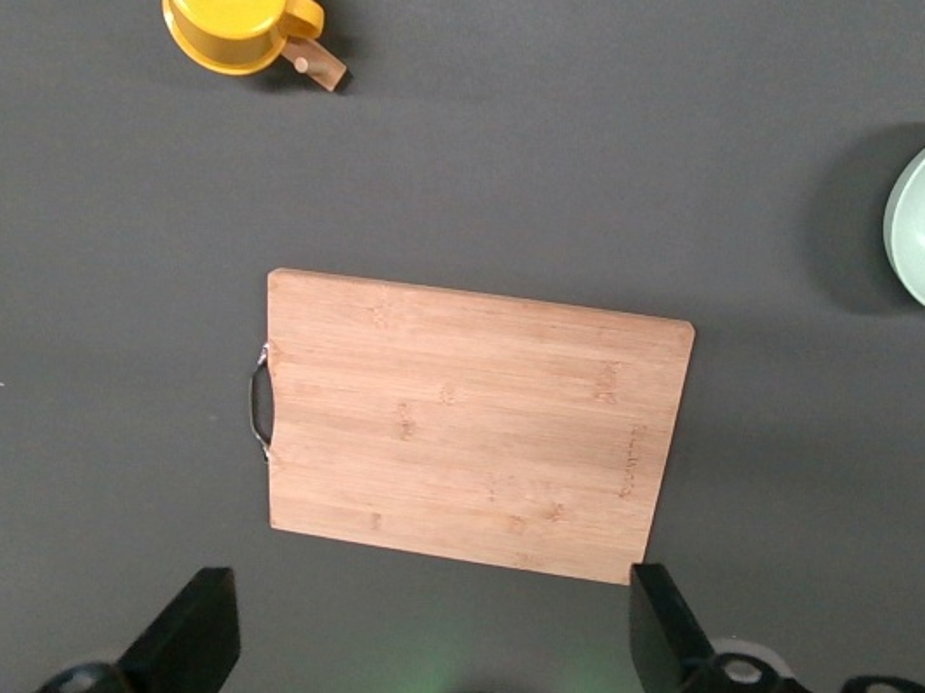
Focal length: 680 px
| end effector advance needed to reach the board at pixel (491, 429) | 38cm |
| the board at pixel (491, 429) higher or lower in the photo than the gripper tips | Higher |
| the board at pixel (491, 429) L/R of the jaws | Right |
